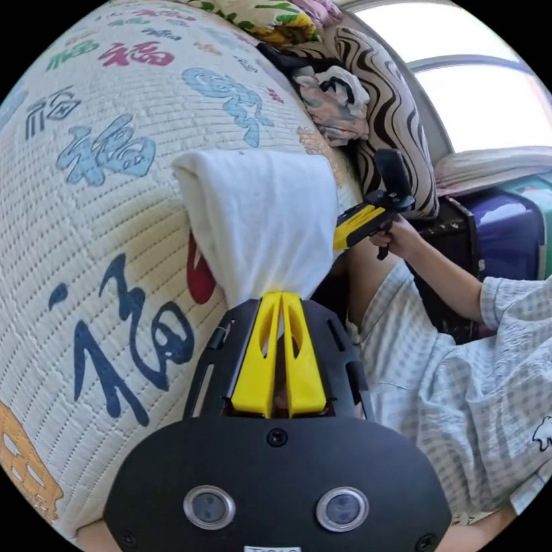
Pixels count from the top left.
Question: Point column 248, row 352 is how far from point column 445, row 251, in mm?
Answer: 731

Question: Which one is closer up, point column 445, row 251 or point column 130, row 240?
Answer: point column 130, row 240

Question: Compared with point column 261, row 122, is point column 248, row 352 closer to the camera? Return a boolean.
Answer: True

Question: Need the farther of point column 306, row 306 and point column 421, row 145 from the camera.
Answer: point column 421, row 145

